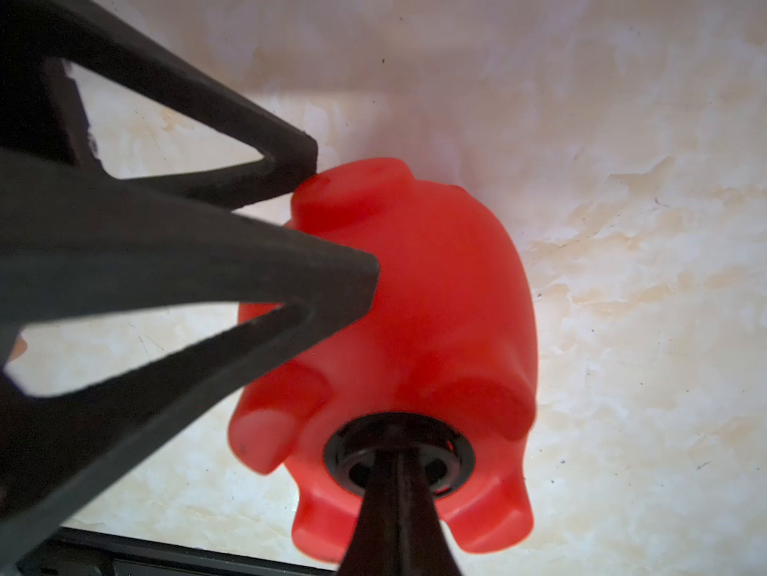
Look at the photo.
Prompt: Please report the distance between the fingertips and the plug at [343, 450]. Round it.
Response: 0.02 m

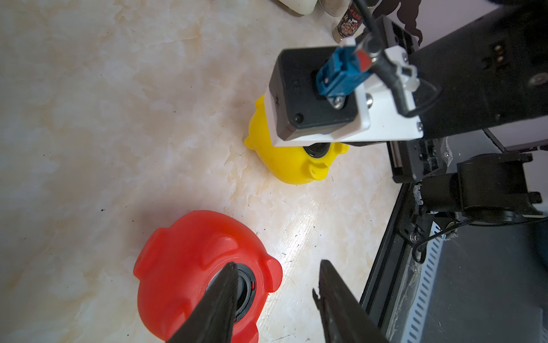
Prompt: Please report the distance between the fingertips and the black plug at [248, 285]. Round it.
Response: 0.09 m

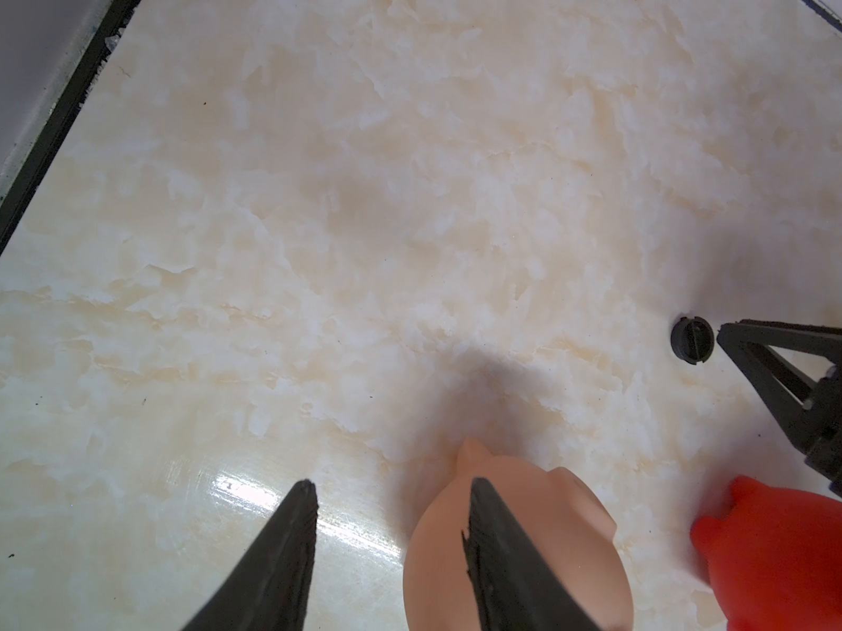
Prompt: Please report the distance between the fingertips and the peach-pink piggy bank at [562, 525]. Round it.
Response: 0.12 m

